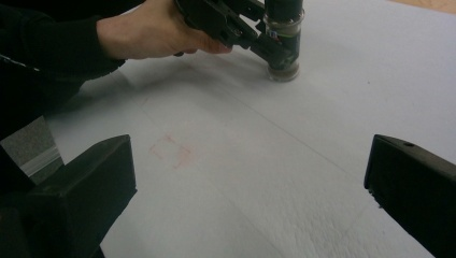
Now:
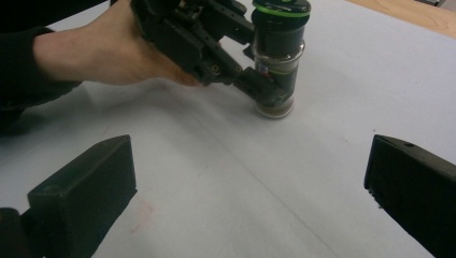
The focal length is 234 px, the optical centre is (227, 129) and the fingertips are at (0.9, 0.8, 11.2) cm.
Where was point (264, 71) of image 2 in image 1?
[274, 36]
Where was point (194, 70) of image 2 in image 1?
[220, 35]
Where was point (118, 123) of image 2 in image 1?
[155, 94]
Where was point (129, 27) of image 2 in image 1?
[167, 9]
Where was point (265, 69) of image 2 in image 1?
[274, 34]
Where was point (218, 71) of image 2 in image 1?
[239, 33]
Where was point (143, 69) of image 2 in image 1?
[179, 41]
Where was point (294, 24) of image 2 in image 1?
out of view
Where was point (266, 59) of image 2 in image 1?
[275, 25]
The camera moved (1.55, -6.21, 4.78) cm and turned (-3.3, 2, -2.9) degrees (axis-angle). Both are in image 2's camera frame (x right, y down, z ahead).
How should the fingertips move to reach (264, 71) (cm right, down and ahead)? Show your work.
In image 1: (274, 36)
Lens distortion: small
Without the rotation = (274, 36) rotated by (3.3, -2, 2.9) degrees = (272, 23)
Parallax in y = 23 - 71 = -48 px
Pixels from centre = 23 - 129 = -106 px
Depth = (focal length * move down - pixels from centre * move ahead) / parallax = (234 * (-6.21) - (-106) * 4.78) / (-48) = (-1453.14 - (-506.68)) / (-48) = -946.46 / (-48) = 19.7 cm
Right of the camera = (x - centre x) * depth / focal length = (264 - 227) * 19.7 / 234 = 3.1 cm
Down from the camera = (y - centre y) * depth / focal length = (71 - 129) * 19.7 / 234 = -4.9 cm
Offset = (right, down, depth) - fingertips = (3.1, -4.9, 19.7) - (0.9, 0.8, 11.2) = (2.2, -5.7, 8.5) cm
Between the fingers? no
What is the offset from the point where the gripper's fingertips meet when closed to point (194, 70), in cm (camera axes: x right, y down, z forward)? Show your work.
In image 1: (220, 35)
Lens distortion: small
Without the rotation = (220, 35) rotated by (3.3, -2, 2.9) degrees = (217, 18)
Parallax in y = 18 - 70 = -52 px
Pixels from centre = 18 - 129 = -111 px
Depth = (focal length * move down - pixels from centre * move ahead) / parallax = (234 * (-6.21) - (-111) * 4.78) / (-52) = (-1453.14 - (-530.58)) / (-52) = -922.56 / (-52) = 17.7 cm
Right of the camera = (x - centre x) * depth / focal length = (194 - 227) * 17.7 / 234 = -2.5 cm
Down from the camera = (y - centre y) * depth / focal length = (70 - 129) * 17.7 / 234 = -4.5 cm
Offset = (right, down, depth) - fingertips = (-2.5, -4.5, 17.7) - (0.9, 0.8, 11.2) = (-3.4, -5.3, 6.5) cm
Between the fingers? no
